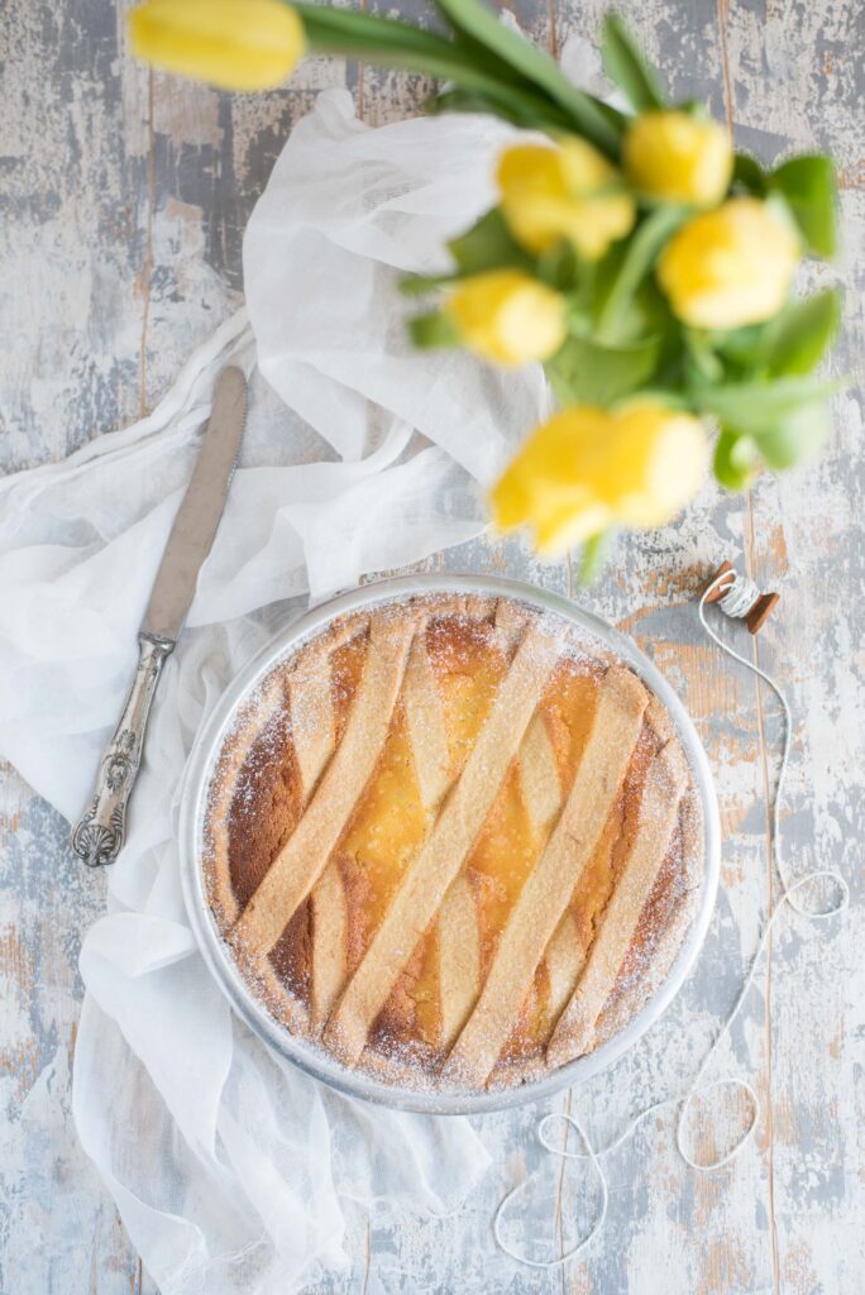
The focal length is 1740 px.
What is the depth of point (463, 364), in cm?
85.1
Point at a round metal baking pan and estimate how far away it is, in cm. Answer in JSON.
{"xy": [223, 952], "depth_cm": 81.9}
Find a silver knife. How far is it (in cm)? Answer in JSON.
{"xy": [166, 619], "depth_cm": 85.4}
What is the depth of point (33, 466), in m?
0.889
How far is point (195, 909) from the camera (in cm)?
82.3
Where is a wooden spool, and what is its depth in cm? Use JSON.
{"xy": [755, 607], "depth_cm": 86.8}
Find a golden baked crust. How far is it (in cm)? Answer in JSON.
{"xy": [452, 844], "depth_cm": 81.4}
